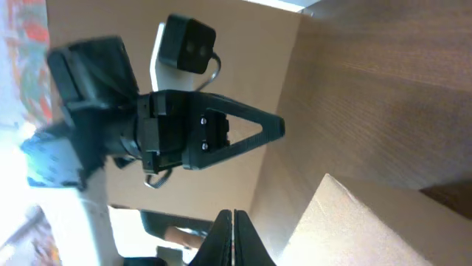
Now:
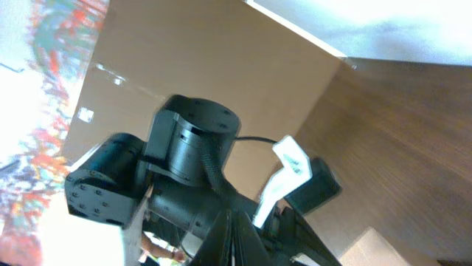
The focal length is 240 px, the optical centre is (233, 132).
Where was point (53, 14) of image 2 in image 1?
[31, 64]
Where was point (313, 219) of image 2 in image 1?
[304, 186]
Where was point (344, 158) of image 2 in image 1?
[319, 111]
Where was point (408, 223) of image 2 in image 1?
[387, 158]
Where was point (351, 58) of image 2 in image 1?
[308, 7]
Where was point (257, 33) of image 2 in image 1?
[204, 13]
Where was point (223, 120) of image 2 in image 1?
moved
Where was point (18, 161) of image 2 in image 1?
[42, 211]
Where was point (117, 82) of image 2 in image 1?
hidden
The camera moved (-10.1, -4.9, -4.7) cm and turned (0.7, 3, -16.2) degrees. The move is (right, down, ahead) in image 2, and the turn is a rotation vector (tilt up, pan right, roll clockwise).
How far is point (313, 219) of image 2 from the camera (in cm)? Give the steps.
Same point in image 1: (304, 186)
Lens distortion: small
Without the rotation = (304, 186) rotated by (-0.7, -3, 16.2) degrees = (273, 204)
Disparity in x = 273 - 313 = -40 px
Pixels from centre = 273 - 233 = 40 px
Depth = (focal length * move right - pixels from centre * move ahead) / disparity = (240 * (-10.1) - 40 * (-4.7)) / (-40) = (-2424 - (-188)) / (-40) = -2236 / (-40) = 55.9 cm
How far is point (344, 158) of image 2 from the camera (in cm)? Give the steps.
Same point in image 1: (319, 111)
Lens distortion: small
Without the rotation = (319, 111) rotated by (-0.7, -3, 16.2) degrees = (307, 137)
Disparity in x = 307 - 344 = -37 px
Pixels from centre = 307 - 233 = 74 px
Depth = (focal length * move right - pixels from centre * move ahead) / disparity = (240 * (-10.1) - 74 * (-4.7)) / (-37) = (-2424 - (-347.8)) / (-37) = -2076.2 / (-37) = 56.1 cm
